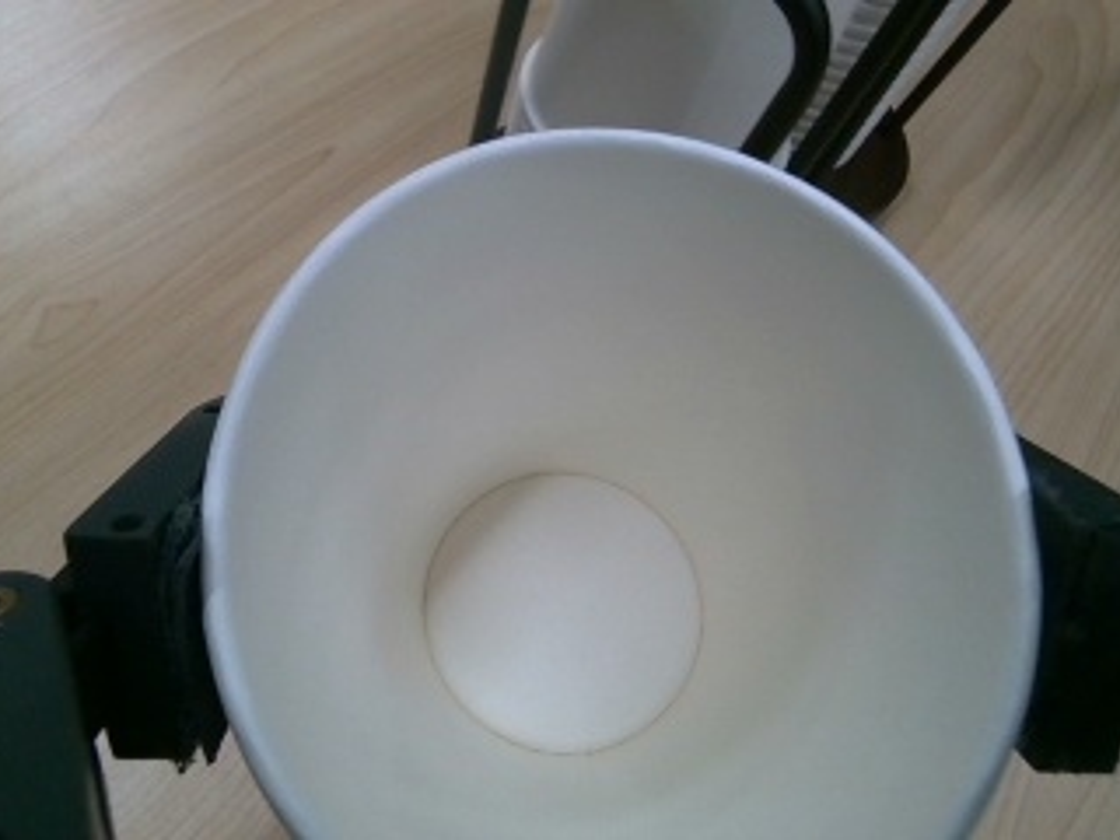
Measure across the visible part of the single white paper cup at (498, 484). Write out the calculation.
Actual size ≈ 7.7 cm
Opposite edges: (204, 484), (1023, 484)
Size in pixels = 1023 - 204 = 819 px
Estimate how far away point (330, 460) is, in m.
0.09
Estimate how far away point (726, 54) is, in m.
0.16
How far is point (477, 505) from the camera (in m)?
0.14
